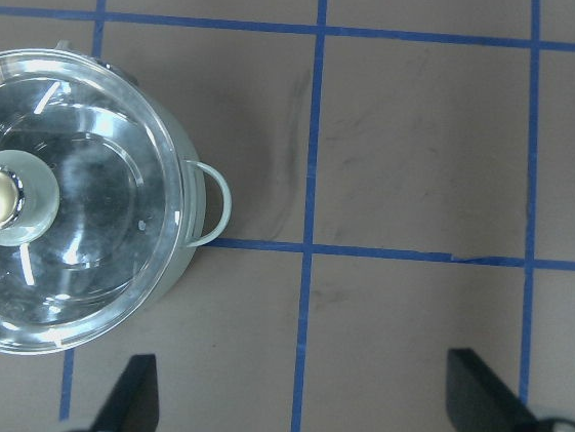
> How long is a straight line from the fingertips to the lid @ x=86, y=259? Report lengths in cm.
Distance from the fingertips to the lid @ x=86, y=259: 28.3 cm.
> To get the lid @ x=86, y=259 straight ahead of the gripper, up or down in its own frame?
Move the gripper down.
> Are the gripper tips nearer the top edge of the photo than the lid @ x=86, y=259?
No.
